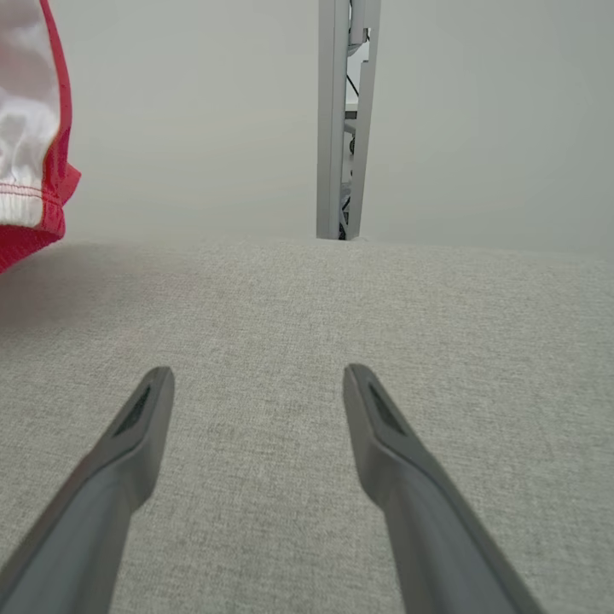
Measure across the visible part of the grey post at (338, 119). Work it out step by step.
Actual span ~ 6.9 cm
Opposite edges: (317, 119), (370, 120)
Span in pixels = sqrt((370 - 317)**2 + (120 - 119)**2) = 53 px
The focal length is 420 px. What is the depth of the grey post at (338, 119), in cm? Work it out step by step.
Distance = focal length * actual span / span in pixels = 420 * 6.9 / 53 = 54.7 cm
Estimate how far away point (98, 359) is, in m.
0.224
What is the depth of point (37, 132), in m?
0.191
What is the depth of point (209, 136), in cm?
59.2
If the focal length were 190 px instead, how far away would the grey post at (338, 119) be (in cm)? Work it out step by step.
Distance = focal length * actual span / span in pixels = 190 * 6.9 / 53 = 24.7 cm
